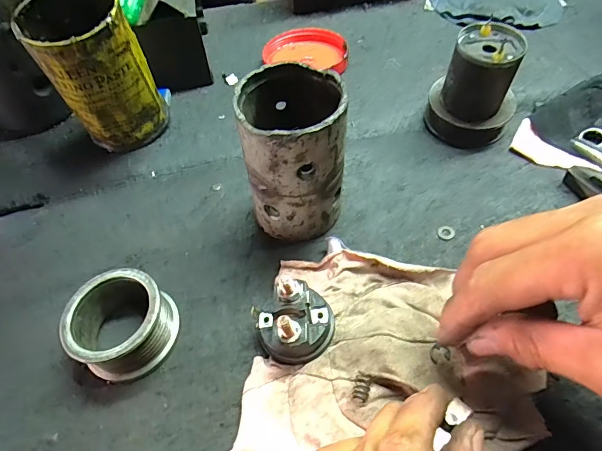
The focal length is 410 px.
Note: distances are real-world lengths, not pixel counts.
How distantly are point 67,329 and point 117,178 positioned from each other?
0.157 metres

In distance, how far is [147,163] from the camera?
1.216 ft

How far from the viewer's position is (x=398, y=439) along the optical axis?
17.1cm

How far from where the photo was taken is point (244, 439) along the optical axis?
22.5 cm

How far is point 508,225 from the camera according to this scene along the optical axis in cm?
19.5

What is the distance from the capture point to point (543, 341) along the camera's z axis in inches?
6.99

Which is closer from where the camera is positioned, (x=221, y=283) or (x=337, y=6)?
(x=221, y=283)

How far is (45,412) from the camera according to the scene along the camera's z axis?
25.3 cm

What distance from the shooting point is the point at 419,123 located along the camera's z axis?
381 millimetres

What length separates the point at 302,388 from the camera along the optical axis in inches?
9.44

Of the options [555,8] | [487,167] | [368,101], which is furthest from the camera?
[555,8]

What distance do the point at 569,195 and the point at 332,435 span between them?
0.248 metres

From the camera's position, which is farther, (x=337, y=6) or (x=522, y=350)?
(x=337, y=6)

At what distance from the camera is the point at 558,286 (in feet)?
0.513

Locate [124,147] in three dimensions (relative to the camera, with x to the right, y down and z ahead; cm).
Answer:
(-16.1, -7.1, 37.5)

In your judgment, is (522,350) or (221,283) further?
(221,283)

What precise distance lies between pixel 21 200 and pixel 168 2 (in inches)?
8.61

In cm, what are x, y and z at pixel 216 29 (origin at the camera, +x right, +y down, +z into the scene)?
(-10.4, -24.2, 50.9)

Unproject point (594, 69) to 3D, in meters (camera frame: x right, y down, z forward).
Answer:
(0.298, -0.159, 0.419)

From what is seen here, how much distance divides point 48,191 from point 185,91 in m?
0.164

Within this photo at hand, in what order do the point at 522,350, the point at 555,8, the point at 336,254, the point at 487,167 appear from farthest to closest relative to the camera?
the point at 555,8 → the point at 487,167 → the point at 336,254 → the point at 522,350

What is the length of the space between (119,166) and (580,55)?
0.479m

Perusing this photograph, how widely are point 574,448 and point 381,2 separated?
50.3 centimetres
